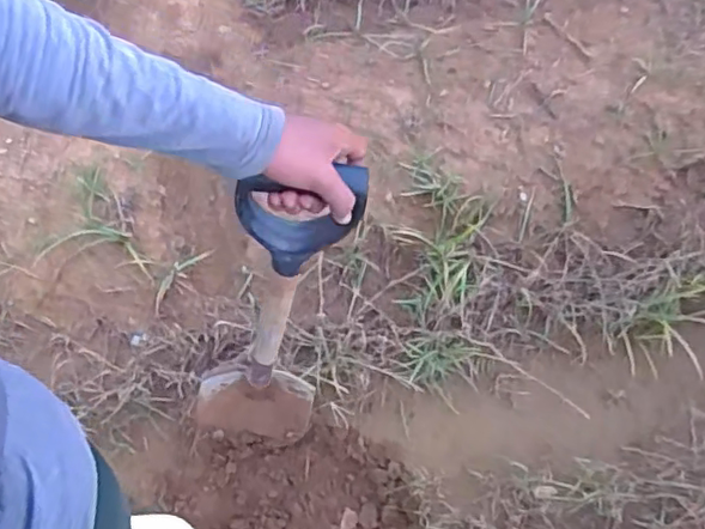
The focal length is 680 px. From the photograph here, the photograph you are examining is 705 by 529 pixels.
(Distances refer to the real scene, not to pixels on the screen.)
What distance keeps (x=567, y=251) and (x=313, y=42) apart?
0.788 meters

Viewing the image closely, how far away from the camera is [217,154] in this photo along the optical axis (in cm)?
53.1

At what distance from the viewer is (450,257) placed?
150.2cm

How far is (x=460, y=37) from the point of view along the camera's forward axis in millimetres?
1745

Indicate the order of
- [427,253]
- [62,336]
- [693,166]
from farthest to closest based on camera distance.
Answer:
[693,166]
[427,253]
[62,336]

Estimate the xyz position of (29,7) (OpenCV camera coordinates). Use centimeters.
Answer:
(-21.4, -17.0, 43.4)

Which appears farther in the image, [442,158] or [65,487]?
[442,158]

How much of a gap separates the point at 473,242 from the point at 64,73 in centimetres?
115.6

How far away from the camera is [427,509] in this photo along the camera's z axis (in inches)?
54.68

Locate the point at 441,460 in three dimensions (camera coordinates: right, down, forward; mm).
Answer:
(181, 411, 1431)

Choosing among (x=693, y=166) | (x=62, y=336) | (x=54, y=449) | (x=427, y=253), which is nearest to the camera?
(x=54, y=449)

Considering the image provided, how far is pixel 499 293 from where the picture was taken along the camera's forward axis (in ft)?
4.960

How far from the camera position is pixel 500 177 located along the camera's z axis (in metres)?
1.541

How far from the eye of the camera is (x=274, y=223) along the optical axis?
25.76 inches

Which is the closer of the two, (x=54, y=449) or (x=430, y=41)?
(x=54, y=449)

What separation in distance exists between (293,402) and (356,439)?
20.2 cm

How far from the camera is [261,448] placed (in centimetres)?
139.8

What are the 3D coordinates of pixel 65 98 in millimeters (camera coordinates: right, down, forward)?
(-200, -115, 455)

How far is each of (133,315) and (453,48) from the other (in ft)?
3.270

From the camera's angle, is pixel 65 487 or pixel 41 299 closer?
pixel 65 487

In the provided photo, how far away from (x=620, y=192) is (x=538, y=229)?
0.232 metres

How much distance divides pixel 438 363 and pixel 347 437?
0.248m

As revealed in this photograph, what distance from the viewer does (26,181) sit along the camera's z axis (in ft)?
4.477
